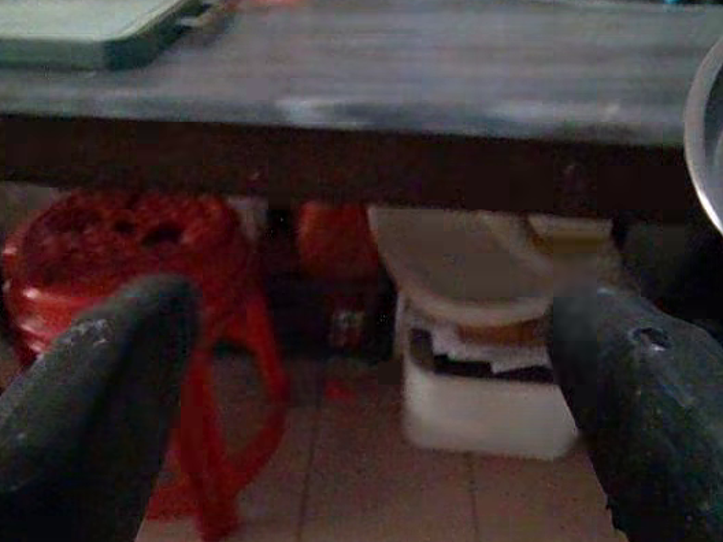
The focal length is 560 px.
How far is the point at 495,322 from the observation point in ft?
2.728

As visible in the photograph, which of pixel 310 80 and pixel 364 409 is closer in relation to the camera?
pixel 310 80

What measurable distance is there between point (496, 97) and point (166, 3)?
300mm

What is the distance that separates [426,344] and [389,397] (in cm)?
21.6

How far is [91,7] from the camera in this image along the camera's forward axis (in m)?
0.446

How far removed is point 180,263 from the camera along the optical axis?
2.029ft

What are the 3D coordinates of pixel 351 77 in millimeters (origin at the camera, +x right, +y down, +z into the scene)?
(-7, -136, 392)

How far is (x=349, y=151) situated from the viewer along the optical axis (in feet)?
1.228

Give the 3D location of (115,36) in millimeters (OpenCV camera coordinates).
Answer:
(-174, -167, 390)

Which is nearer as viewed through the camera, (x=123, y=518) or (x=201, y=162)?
(x=123, y=518)

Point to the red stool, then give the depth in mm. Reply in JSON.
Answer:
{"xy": [143, 260], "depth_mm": 612}

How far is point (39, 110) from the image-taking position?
373 millimetres

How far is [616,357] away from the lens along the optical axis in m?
0.079

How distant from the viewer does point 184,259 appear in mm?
623

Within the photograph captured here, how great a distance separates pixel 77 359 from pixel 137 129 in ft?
1.140

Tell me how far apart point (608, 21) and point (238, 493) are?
0.759 metres

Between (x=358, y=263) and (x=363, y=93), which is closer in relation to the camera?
(x=363, y=93)

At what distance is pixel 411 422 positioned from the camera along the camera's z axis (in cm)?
94.2
